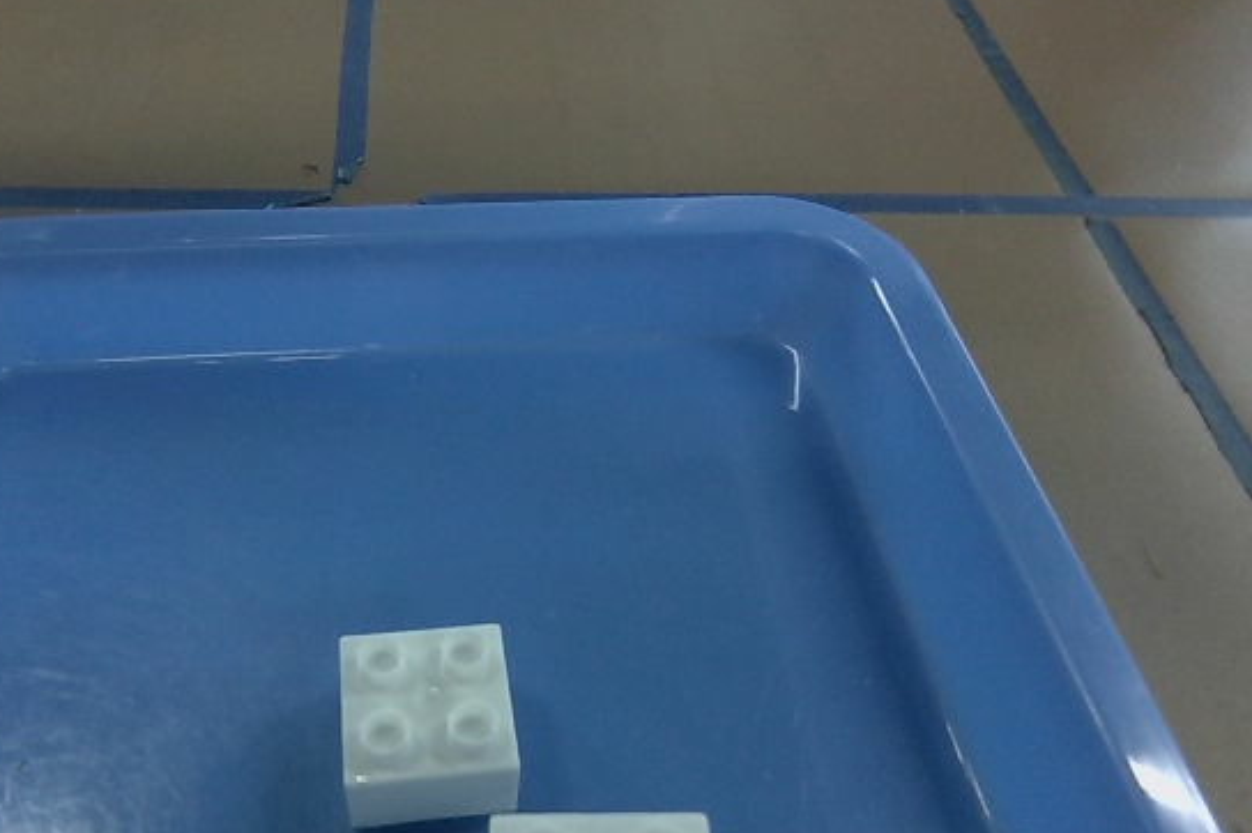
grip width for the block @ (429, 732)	3 centimetres
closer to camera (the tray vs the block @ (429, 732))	the block
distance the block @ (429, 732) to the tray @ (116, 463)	12 centimetres
